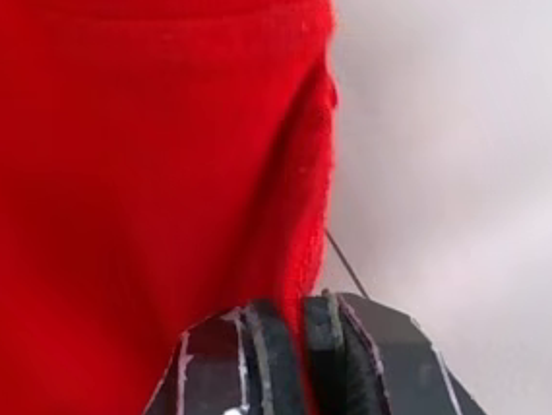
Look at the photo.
3D dist pixel (208, 10) to pixel (186, 80) = 0.9 cm
pixel (521, 286) depth (from camera) = 15.7 cm
real distance pixel (295, 194) to pixel (188, 99) = 1.9 cm
